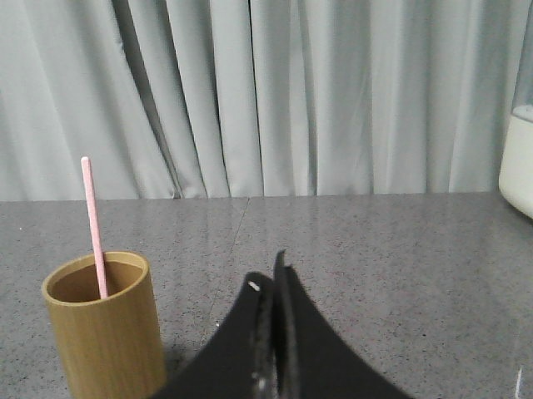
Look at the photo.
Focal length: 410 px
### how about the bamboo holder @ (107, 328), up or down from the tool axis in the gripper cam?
In my own camera frame, to point at the bamboo holder I have to go down.

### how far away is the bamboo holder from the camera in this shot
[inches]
By my estimate, the bamboo holder is 12.1 inches from the camera.

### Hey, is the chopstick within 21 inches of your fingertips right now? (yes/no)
Yes.

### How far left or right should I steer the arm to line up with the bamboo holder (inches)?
The left-right offset of the bamboo holder with respect to the end effector is 4.7 inches to the left.

